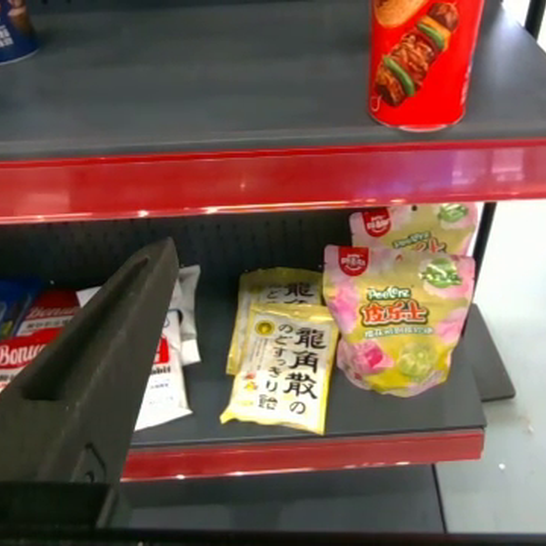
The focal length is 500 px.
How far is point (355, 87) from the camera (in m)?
0.372
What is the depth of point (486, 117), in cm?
33.4
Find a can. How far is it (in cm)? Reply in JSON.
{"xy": [425, 29], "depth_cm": 27.6}
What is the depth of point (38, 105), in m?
0.368
